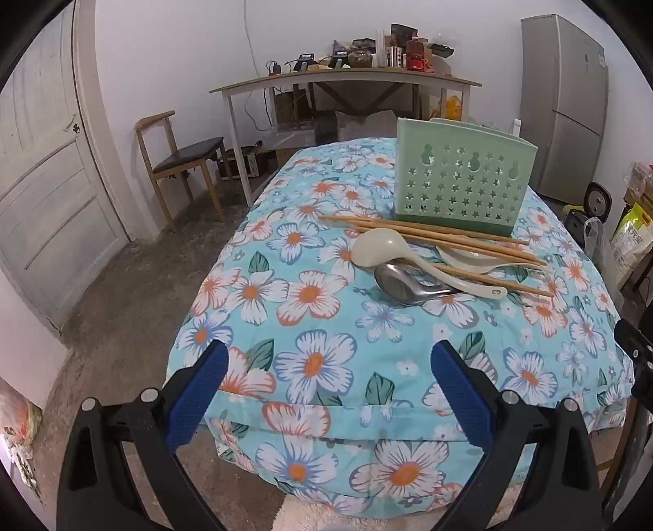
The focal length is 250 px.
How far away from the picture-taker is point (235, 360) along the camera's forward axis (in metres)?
0.193

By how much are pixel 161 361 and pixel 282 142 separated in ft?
3.877

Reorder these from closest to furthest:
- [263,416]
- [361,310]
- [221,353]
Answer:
1. [221,353]
2. [263,416]
3. [361,310]

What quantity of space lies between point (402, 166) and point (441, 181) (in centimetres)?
5.1

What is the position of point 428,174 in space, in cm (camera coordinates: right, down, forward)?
(11.8, -11.7, 25.8)

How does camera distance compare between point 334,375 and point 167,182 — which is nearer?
point 334,375

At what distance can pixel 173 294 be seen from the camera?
0.936 meters

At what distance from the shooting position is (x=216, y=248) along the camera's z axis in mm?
1137

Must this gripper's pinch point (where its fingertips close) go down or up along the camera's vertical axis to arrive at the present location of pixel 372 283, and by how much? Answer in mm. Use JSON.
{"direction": "up", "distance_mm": 27}

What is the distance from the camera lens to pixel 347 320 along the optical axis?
8.40 inches

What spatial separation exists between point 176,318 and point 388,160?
0.905m

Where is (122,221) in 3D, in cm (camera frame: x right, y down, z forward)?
(-130.4, -34.1, 118.6)

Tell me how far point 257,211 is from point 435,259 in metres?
0.271

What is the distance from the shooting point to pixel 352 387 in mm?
173

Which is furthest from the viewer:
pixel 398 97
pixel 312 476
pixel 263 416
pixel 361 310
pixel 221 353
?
pixel 398 97

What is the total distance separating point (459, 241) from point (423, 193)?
0.235ft

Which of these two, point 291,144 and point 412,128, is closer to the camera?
point 412,128

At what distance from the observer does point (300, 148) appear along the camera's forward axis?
121.7 cm

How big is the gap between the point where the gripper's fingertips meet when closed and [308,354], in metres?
0.072

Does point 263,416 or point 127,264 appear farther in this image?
point 127,264

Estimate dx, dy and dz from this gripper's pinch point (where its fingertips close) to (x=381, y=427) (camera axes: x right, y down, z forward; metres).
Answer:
(0.039, 0.073, 0.021)

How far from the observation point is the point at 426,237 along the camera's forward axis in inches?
10.64

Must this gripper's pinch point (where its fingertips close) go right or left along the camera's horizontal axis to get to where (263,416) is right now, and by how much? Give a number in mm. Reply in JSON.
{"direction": "left", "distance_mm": 49}

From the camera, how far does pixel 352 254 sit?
0.264 meters

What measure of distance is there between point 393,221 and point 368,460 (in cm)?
25.9

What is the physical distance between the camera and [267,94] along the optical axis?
56.65 inches

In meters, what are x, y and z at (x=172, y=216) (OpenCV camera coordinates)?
(-1.002, -0.381, 1.376)
